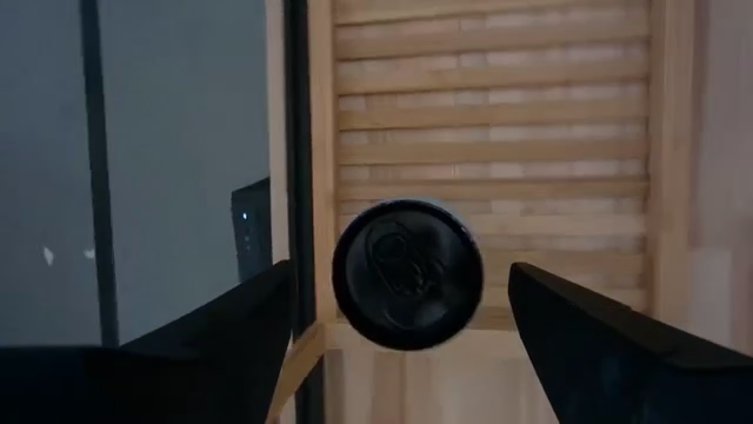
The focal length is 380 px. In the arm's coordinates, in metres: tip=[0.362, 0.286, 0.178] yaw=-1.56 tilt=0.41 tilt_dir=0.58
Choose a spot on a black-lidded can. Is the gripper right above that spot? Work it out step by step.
Black-lidded can: pixel (406, 263)
Going straight down, the gripper lands at: (425, 269)
Gap right in the image: about -0.006 m
Gap up in the image: about 0.001 m
Image right, in the arm's axes = (cos(yaw), sin(yaw)) = (cos(-1.56), sin(-1.56)) = (0.011, -1.000)
Image up, in the arm's axes = (-sin(yaw), cos(yaw)) = (1.000, 0.011)
Move = gap right * image right + gap up * image up = -0.006 * (0.011, -1.000) + 0.001 * (1.000, 0.011) = (0.001, 0.006) m
Target = tip + move = (0.362, 0.286) + (0.001, 0.006) = (0.363, 0.292) m
Length of the move = sqrt(0.001^2 + 0.006^2) = 0.006 m
Lined up (within 0.02 m)? 0.006 < 0.02, so yes
